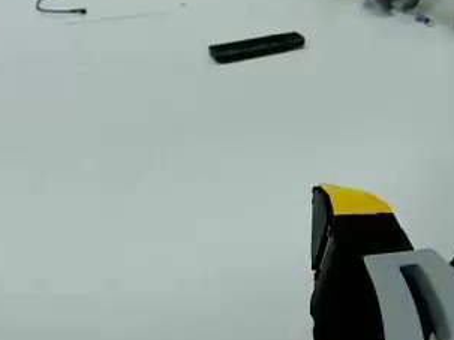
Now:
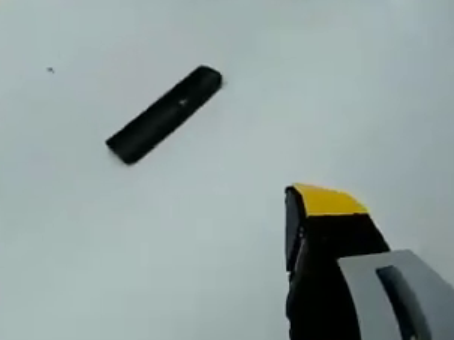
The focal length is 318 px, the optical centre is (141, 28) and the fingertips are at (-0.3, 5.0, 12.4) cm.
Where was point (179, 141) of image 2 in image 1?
[259, 64]
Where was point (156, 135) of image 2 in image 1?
[246, 54]
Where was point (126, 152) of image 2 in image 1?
[221, 55]
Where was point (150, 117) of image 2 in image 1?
[245, 44]
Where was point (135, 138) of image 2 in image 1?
[230, 51]
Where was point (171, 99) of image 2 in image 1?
[265, 40]
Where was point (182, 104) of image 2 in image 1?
[272, 44]
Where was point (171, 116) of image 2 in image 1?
[261, 49]
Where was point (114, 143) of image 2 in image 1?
[214, 49]
